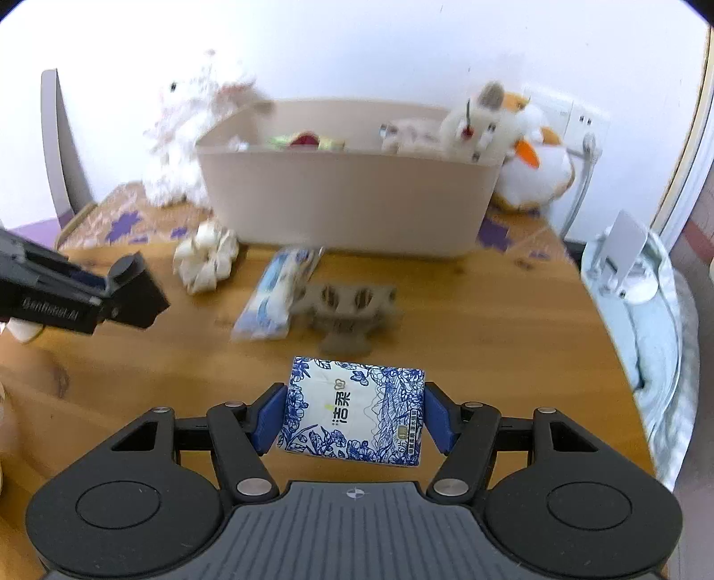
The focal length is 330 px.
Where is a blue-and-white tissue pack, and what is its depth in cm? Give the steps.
Pixel: (354, 413)
Edge pixels: (346, 460), (356, 363)
Span in the image = sqrt((356 - 346)**2 + (460 - 363)**2) = 98 px
Actual span ~ 3.9 cm
Depth = focal length * actual span / span in the image = 330 * 3.9 / 98 = 13.1 cm
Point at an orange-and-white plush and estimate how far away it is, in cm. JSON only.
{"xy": [535, 170], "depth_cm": 34.9}
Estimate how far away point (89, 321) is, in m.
0.14
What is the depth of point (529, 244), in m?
0.37
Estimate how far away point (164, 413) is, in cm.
8.2
